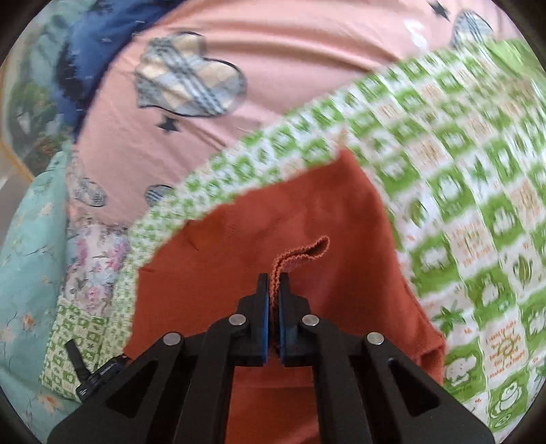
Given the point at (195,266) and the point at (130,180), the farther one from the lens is the point at (130,180).
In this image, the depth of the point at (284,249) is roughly 224 millimetres.
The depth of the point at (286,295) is 97 millimetres.
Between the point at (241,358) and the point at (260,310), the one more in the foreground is the point at (241,358).
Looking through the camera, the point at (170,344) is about 59 millimetres away.
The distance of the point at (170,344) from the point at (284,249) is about 174 millimetres.
